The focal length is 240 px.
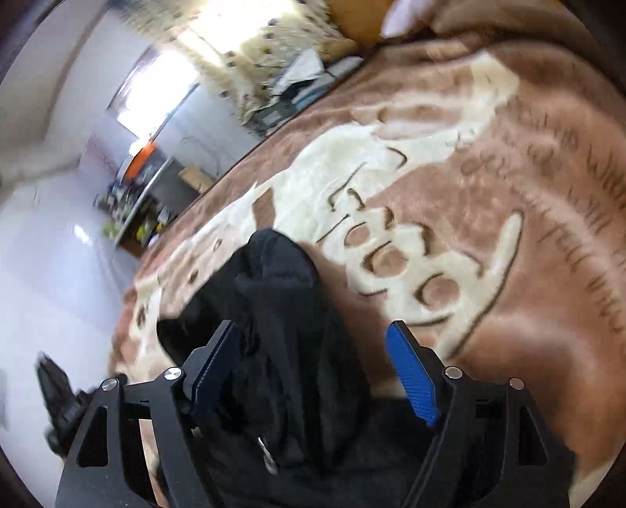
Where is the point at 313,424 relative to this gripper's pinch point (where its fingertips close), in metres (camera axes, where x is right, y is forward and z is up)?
(0.002, 0.050, -0.108)

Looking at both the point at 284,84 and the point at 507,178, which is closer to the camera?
the point at 507,178

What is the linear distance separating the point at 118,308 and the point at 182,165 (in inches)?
46.98

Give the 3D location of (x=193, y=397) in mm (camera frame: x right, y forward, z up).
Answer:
(-42, 69, -48)

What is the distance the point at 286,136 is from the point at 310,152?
0.685ft

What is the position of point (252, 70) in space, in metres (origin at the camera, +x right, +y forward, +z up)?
(-0.360, 1.114, 1.199)

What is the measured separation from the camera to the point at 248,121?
1342mm

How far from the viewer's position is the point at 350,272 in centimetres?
31.3

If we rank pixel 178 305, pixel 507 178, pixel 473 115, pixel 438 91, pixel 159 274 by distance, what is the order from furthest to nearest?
1. pixel 159 274
2. pixel 178 305
3. pixel 438 91
4. pixel 473 115
5. pixel 507 178

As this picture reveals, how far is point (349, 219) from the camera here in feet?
1.187

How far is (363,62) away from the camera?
61.6 cm

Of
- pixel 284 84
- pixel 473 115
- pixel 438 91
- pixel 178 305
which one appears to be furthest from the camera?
pixel 284 84

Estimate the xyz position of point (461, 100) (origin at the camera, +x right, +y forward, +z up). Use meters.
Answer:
(0.282, 0.306, 0.304)

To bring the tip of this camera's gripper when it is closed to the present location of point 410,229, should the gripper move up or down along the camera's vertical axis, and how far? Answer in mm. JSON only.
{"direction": "up", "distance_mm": 78}

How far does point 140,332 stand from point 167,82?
5.297ft

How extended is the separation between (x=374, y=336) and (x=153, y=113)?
6.508 feet

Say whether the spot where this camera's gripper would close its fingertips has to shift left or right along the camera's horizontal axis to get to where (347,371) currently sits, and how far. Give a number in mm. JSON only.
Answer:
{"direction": "right", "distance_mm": 31}

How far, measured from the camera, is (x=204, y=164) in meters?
1.602

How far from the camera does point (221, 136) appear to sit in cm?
148.4

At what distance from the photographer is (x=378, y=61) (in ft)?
1.812

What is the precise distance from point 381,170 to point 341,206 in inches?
3.64

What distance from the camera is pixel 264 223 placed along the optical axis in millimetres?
509

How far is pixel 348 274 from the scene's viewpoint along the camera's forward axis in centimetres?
31.5

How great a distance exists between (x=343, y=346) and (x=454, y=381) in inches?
5.53

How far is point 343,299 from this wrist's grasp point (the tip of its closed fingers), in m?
0.174

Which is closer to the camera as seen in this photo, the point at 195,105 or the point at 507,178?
the point at 507,178

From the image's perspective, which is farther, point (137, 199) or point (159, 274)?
point (137, 199)
